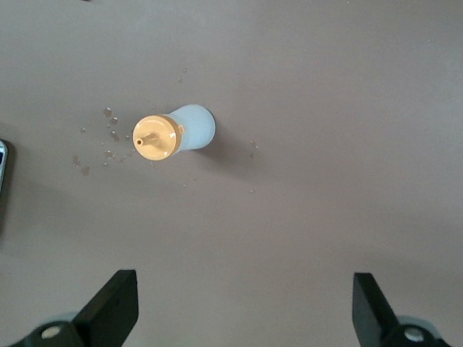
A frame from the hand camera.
<question>For the fingertips to meet the bottle at (161, 135), what sideways, vertical and forward/back shift is required in cm?</question>
<answer>left: 12 cm, up: 4 cm, forward: 27 cm</answer>
